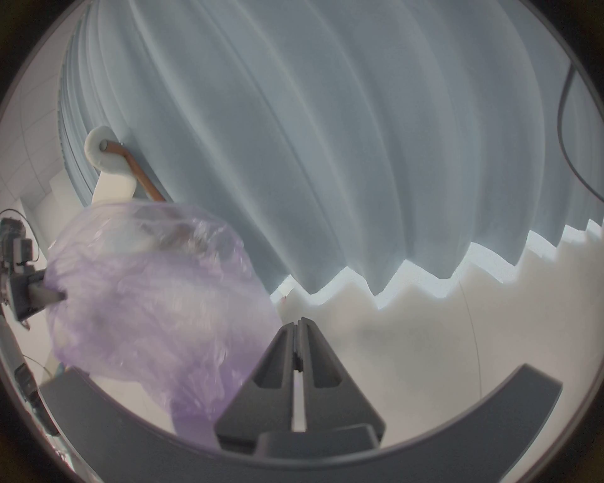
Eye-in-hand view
> I want to know how far the point at (358, 352) is from the camera. (Unit: centimeters) No need to be exact. Return JSON.
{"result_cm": 31}
> Compute the depth of the point at (353, 274) in camera coordinates. (Unit: centimeters) No need to be exact. Return JSON.
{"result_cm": 49}
> What's the depth of the point at (427, 292) in this frame? (Unit: centimeters) No need to be exact. Return JSON.
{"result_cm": 33}
> How far into the scene is the point at (292, 202), counting from the camera? (Unit: centimeters) No need to be exact. Return JSON.
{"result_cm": 37}
> What's the distance from my viewpoint to the point at (316, 204)? (Unit: centimeters) No need to be exact. Return JSON.
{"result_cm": 39}
> distance from camera to the point at (290, 236)? (Unit: centimeters) No need to be exact. Return JSON.
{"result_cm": 39}
